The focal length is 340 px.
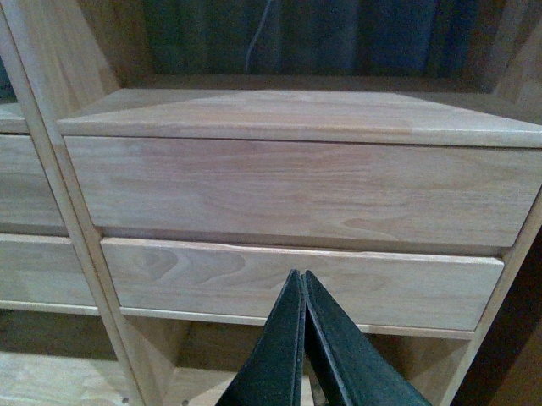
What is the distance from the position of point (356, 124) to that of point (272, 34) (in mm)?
434

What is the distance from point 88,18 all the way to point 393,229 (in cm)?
49.5

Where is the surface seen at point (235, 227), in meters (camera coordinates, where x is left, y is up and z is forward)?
(0.049, -0.027, 0.457)

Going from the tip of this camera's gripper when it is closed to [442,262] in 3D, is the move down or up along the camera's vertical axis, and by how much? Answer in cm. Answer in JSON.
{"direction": "down", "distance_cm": 5.3}

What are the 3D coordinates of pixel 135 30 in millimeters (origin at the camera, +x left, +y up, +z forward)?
(240, 311, 589)

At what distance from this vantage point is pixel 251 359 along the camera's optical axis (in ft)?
0.213

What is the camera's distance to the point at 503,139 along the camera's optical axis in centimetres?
35.9

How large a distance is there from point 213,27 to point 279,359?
30.53 inches

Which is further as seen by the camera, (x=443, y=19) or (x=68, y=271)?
(x=443, y=19)

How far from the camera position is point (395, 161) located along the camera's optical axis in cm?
38.2

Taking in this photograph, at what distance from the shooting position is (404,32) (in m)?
0.670

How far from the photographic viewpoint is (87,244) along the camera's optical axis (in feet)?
1.647

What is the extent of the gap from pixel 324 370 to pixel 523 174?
415 mm

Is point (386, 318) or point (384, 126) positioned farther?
point (386, 318)

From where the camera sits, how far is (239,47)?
2.382ft

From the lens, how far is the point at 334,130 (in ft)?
1.222

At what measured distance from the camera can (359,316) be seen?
526 millimetres

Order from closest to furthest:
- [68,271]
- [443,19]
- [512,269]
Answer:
[512,269] < [68,271] < [443,19]

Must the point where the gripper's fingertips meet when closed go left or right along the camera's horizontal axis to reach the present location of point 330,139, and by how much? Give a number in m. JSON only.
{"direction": "right", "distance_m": 0.059}

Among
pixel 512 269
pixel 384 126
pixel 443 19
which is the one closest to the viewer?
pixel 384 126

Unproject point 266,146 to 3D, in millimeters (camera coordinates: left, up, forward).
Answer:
(5, 69, 388)

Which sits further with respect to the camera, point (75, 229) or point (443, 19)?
point (443, 19)

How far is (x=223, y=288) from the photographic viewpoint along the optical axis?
0.523m

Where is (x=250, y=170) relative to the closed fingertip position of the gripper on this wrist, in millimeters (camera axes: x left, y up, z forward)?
(33, 67, 306)

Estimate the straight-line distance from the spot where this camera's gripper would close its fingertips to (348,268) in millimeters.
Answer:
394

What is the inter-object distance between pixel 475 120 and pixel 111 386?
1021mm

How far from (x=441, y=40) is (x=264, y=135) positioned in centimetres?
51.8
